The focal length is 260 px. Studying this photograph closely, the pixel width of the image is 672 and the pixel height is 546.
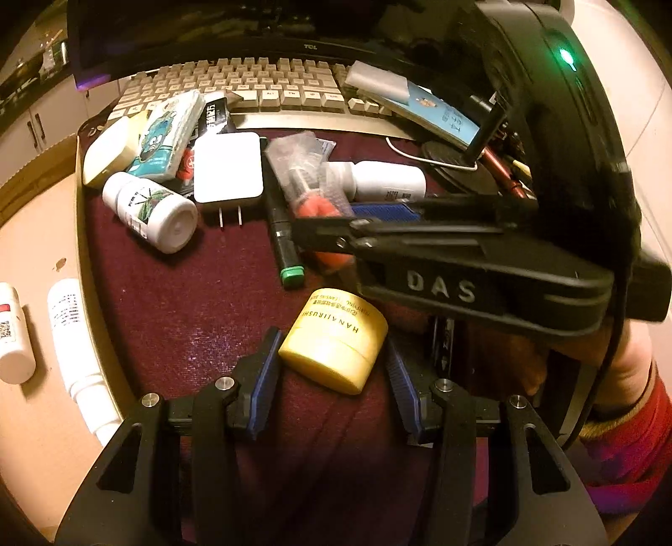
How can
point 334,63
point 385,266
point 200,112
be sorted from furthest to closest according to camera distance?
point 334,63
point 200,112
point 385,266

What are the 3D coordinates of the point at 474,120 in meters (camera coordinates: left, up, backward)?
(-0.219, 0.240, -0.306)

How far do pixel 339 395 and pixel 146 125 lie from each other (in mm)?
245

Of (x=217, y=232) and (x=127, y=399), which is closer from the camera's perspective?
(x=127, y=399)

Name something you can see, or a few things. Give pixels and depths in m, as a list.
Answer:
- yellow jar (336, 344): 0.096 m
- white charger (229, 167): 0.145 m
- dark red cloth (176, 303): 0.123 m

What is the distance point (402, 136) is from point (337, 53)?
16.8 cm

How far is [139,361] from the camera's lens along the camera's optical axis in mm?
101

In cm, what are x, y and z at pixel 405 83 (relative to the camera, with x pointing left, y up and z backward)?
(-9.5, 25.4, -26.4)

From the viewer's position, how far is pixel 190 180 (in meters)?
0.16

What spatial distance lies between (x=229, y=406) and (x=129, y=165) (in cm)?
19.8

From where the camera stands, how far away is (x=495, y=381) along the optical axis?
138 mm

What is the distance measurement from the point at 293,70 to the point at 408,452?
1.316 ft

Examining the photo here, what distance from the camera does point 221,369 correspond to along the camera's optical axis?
11.3 centimetres

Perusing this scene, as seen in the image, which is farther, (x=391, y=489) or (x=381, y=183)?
(x=381, y=183)

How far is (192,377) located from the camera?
0.348ft

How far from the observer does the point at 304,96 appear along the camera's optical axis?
23.8cm

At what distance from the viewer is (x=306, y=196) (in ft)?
0.49

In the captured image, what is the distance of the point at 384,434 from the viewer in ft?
0.36
